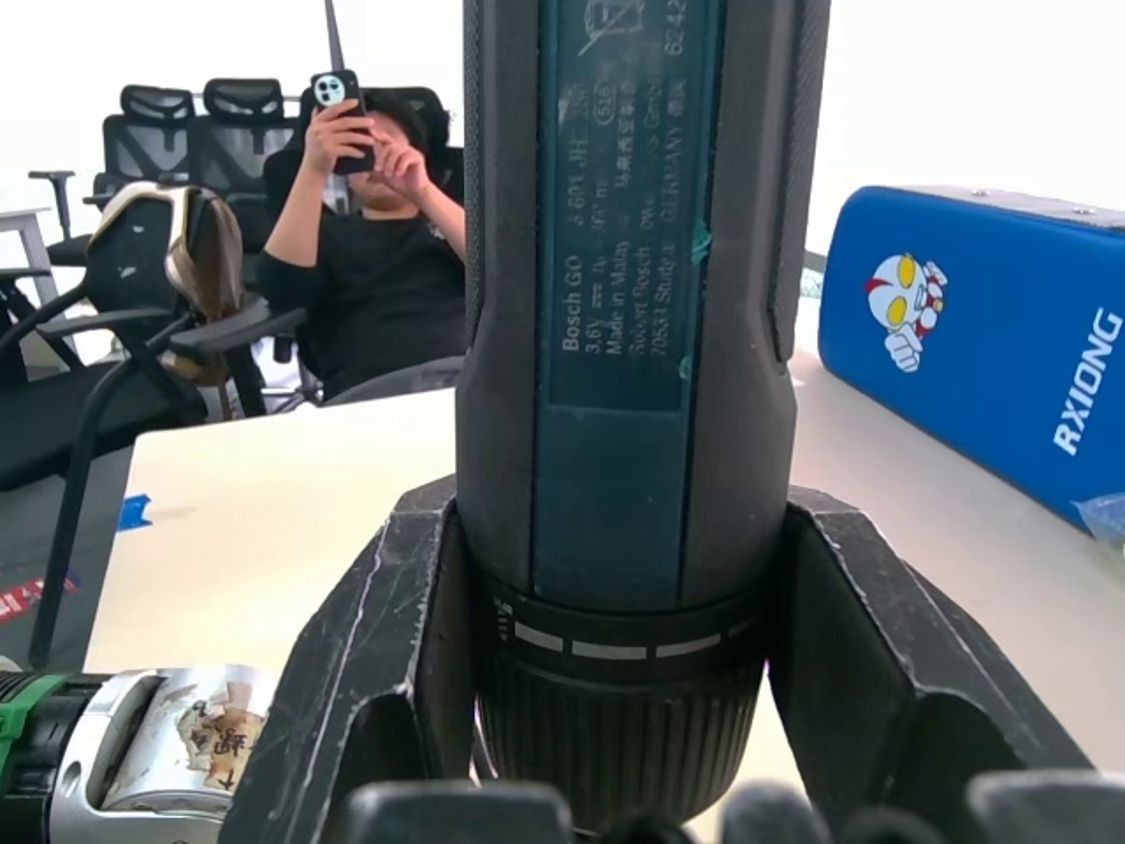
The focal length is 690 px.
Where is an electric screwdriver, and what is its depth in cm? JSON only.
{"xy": [638, 174], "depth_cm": 6.0}
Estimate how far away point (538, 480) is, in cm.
6.8
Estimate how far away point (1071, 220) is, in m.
0.475
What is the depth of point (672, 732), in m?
0.075
